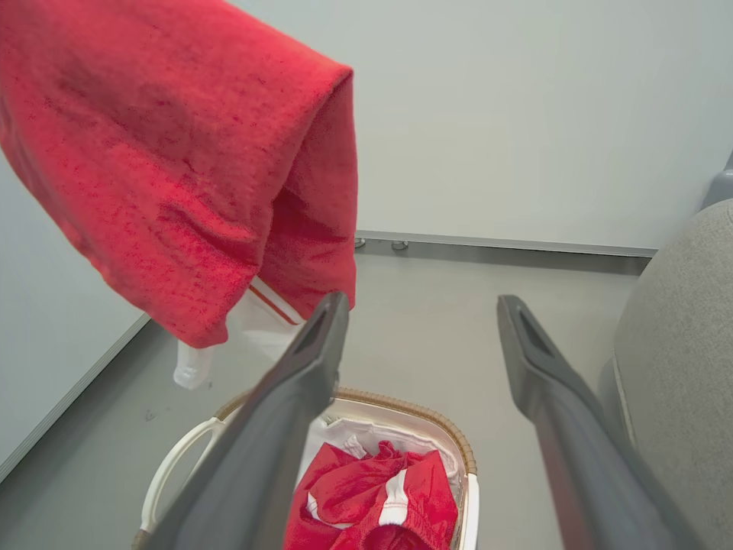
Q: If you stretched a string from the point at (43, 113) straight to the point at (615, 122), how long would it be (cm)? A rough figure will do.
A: 62 cm
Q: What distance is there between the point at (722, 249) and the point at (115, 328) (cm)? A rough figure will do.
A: 80 cm
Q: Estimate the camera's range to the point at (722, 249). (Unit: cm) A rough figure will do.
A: 27 cm
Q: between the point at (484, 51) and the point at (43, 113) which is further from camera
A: The point at (484, 51)
